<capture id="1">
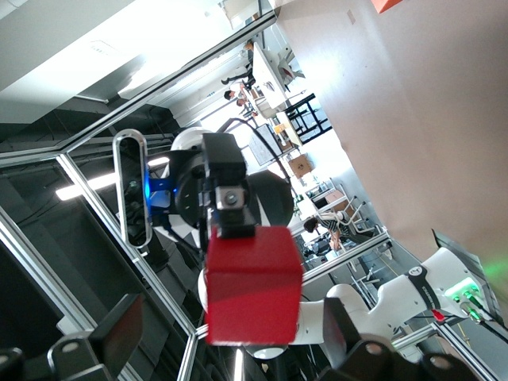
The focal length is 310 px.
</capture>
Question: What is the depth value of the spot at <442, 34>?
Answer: 18.4 inches

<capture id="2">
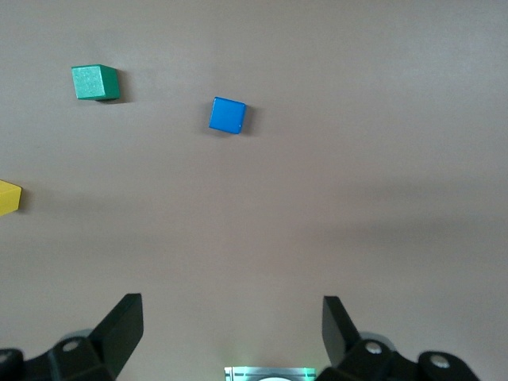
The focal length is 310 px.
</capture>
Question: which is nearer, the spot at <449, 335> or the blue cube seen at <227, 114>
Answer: The blue cube seen at <227, 114>

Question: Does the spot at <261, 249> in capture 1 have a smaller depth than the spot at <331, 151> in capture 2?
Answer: Yes

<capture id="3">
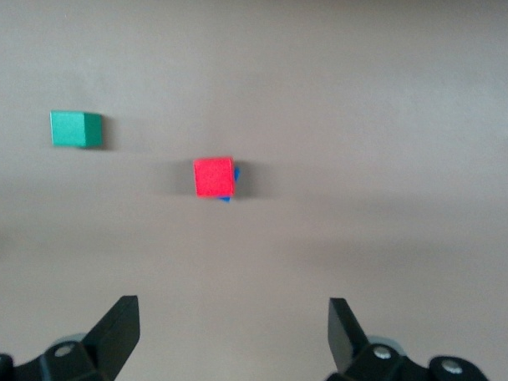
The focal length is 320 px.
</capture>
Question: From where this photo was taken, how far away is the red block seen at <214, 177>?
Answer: 17.5 inches

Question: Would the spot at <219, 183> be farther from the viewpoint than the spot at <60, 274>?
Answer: No

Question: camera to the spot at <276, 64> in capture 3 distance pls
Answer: 19.5 inches

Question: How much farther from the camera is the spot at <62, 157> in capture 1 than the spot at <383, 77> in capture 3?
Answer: 35.6 inches

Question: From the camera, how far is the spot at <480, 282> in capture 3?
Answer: 21.8 inches

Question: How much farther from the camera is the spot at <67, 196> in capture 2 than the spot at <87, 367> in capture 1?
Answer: 19.4 inches

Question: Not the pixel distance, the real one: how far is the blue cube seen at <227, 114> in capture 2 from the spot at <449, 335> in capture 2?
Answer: 24.3 inches

